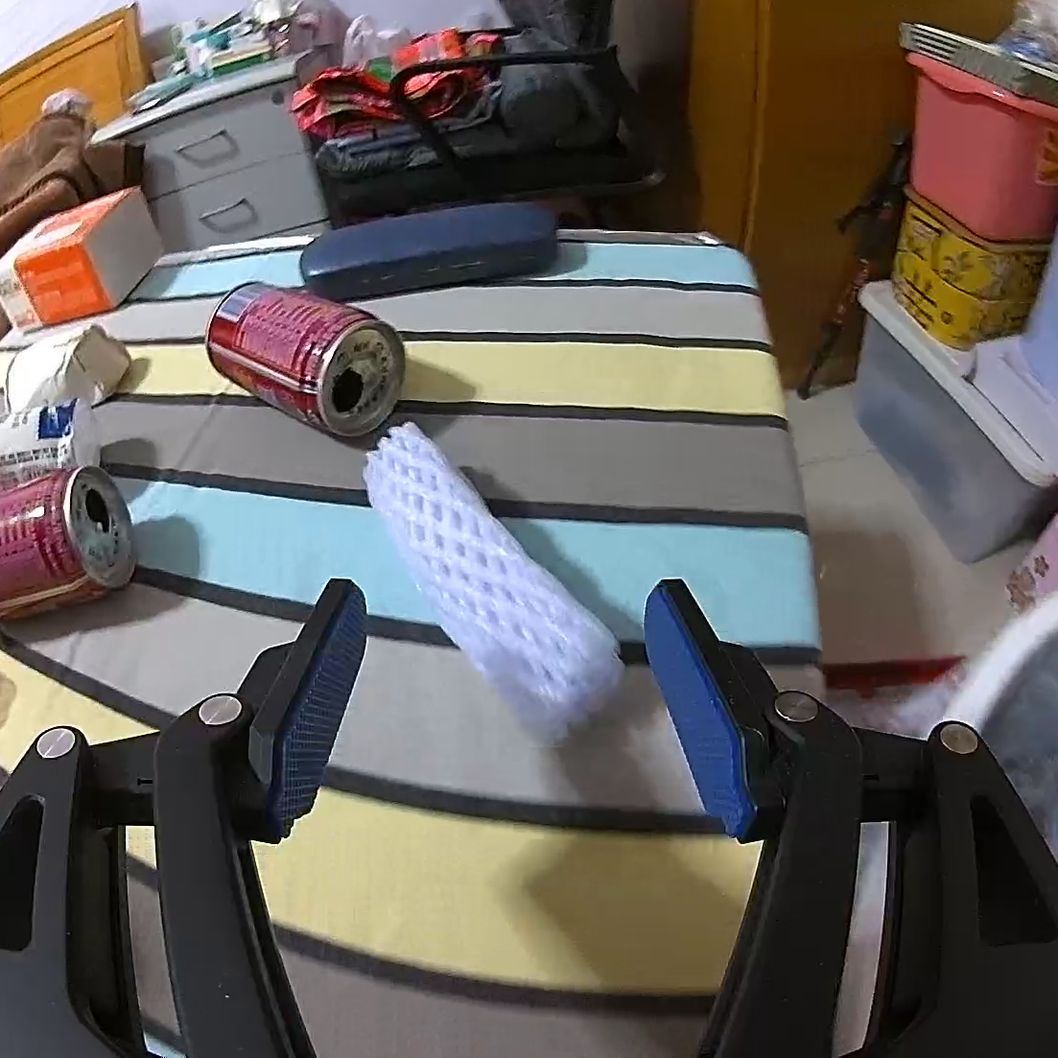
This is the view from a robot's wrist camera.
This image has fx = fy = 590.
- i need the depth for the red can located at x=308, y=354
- 207 millimetres
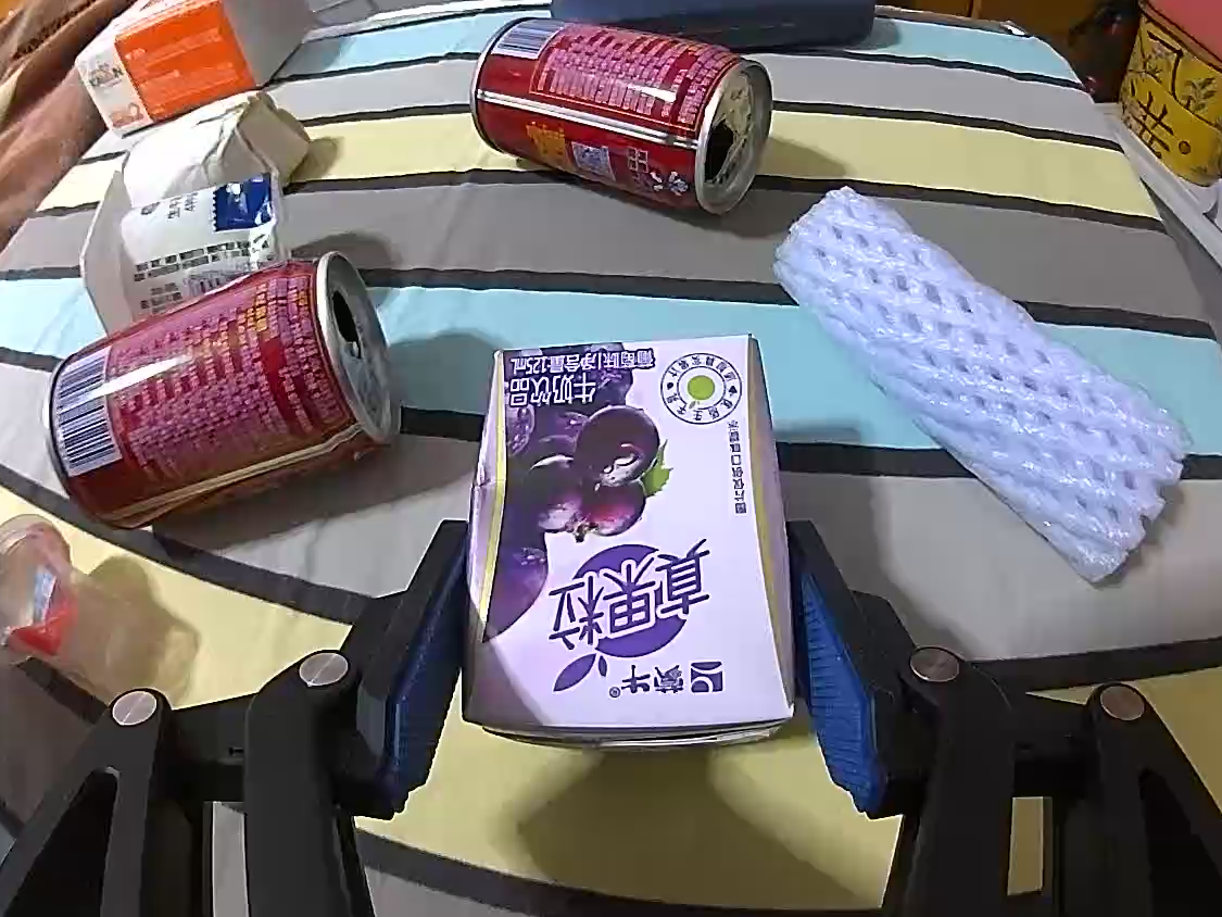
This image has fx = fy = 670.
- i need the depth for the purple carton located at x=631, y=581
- 96 millimetres
